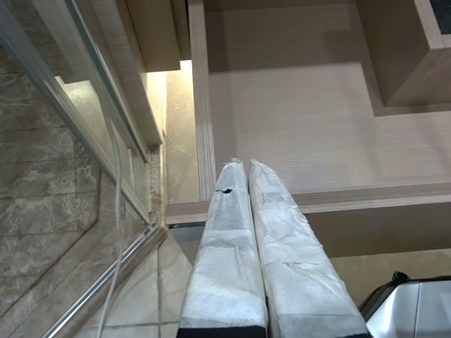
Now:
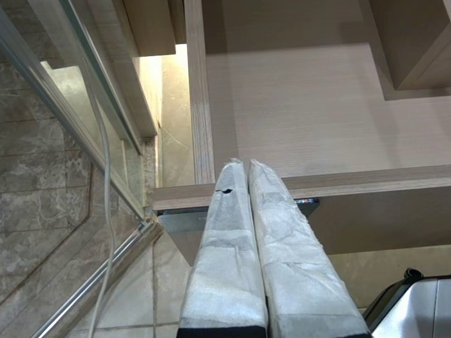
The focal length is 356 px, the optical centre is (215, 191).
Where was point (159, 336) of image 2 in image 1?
[163, 334]
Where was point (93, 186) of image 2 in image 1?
[101, 192]
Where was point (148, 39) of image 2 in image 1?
[154, 56]
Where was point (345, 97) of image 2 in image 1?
[337, 113]
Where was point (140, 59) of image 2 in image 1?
[147, 74]
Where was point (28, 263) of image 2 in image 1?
[41, 265]
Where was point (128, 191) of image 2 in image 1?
[135, 197]
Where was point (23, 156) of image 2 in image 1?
[35, 163]
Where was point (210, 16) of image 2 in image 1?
[213, 36]
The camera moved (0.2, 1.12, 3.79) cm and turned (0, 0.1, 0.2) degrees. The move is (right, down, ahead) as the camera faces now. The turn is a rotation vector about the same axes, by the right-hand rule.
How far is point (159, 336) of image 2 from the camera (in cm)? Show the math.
In image 1: (163, 334)
Lens distortion: small
Corrected for the turn = (163, 334) rotated by (0, -0.1, -0.2) degrees = (163, 334)
Parallax in x = 163 - 159 = 4 px, too small to triangulate
Estimated depth ≈ 59.2 cm
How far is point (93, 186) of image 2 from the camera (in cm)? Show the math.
In image 1: (101, 192)
Lens distortion: small
Corrected for the turn = (101, 192) rotated by (0, -0.1, -0.2) degrees = (100, 192)
Parallax in x = 100 - 93 = 7 px, too small to triangulate
Estimated depth ≈ 68.0 cm
